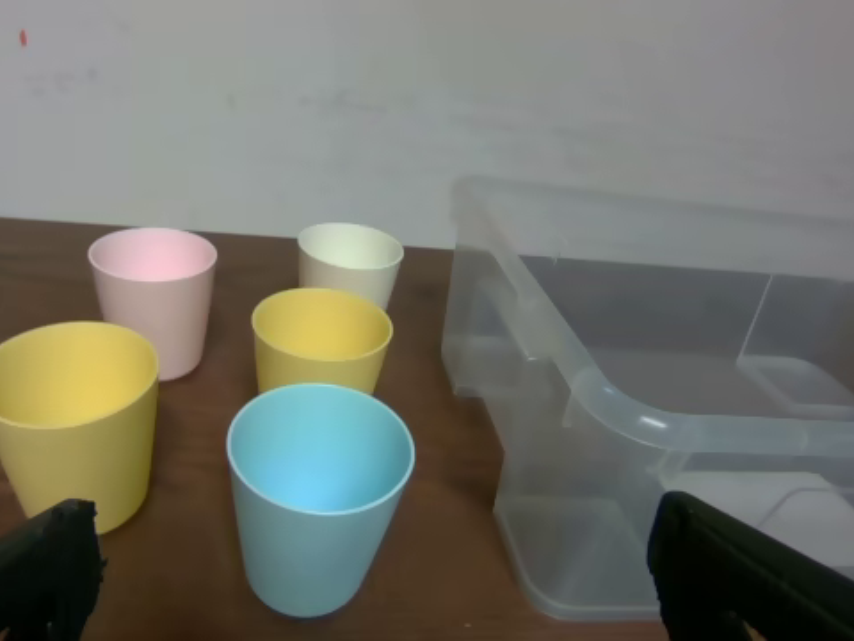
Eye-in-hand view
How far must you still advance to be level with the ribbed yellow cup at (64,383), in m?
The approach depth from the fingertips to the ribbed yellow cup at (64,383) is about 0.176 m.
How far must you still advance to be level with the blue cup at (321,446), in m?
The approach depth from the fingertips to the blue cup at (321,446) is about 0.152 m.
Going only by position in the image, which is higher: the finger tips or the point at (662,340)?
In the image, the point at (662,340) appears higher than the finger tips.
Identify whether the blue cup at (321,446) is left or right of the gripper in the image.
With the gripper as reference, the blue cup at (321,446) sits to the left.
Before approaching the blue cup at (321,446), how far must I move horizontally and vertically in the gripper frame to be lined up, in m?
In the gripper frame, pointing the fingers straight at the blue cup at (321,446) calls for a shift of 0.020 m to the left and 0.103 m down.
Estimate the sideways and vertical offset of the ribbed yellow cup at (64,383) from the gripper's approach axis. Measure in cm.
To center the ribbed yellow cup at (64,383) on the tool axis, the gripper moves 15.1 cm to the left and 8.4 cm down.
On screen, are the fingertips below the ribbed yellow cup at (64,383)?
Yes.
